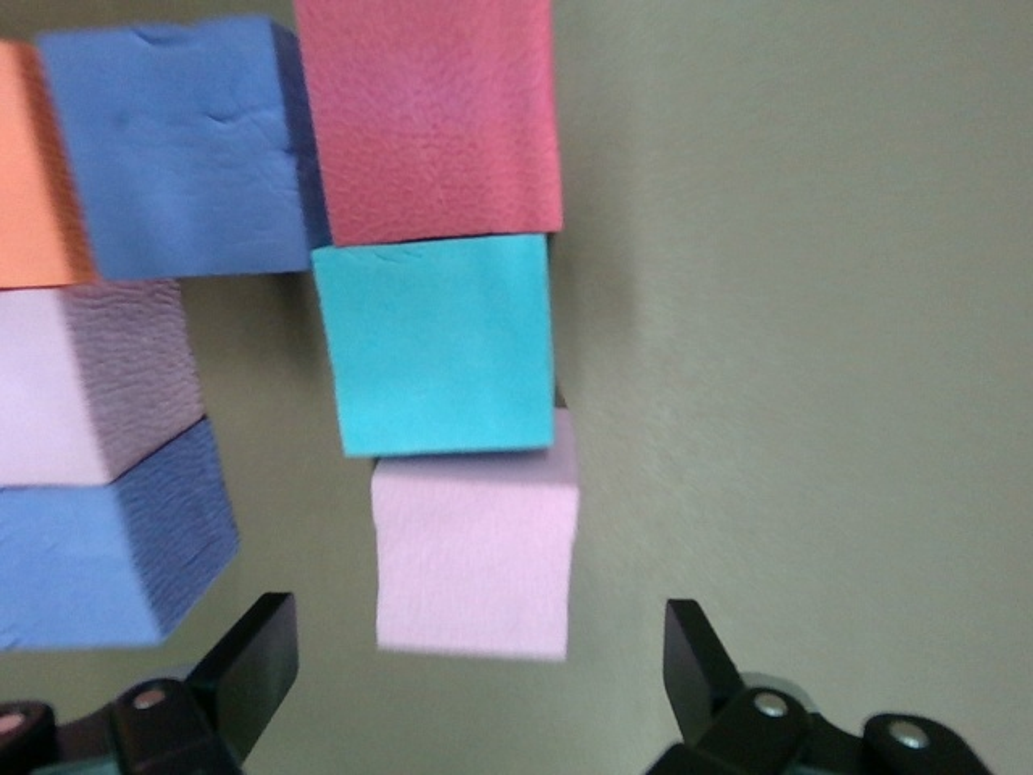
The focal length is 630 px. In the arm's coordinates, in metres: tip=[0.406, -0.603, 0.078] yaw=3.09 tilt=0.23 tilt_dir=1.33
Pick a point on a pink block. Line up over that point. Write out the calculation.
Pink block: at (428, 92)
Going straight down, the gripper lands at: (490, 579)
Offset right in the picture ~ -0.010 m
Offset up in the picture ~ 0.132 m
Picture right, in the arm's axes = (cos(yaw), sin(yaw)) = (cos(3.09), sin(3.09)) = (-0.999, 0.052)
Picture up, in the arm's axes = (-sin(yaw), cos(yaw)) = (-0.052, -0.999)
Move = offset right * picture right + offset up * picture up = -0.010 * (-0.999, 0.052) + 0.132 * (-0.052, -0.999) = (0.003, -0.132) m
Goal = tip + move = (0.406, -0.603) + (0.003, -0.132) = (0.409, -0.735) m
Length of the move = sqrt(0.003**2 + (-0.132)**2) = 0.132 m
Already lined up (within 0.02 m)? 0.132 >= 0.02, so no
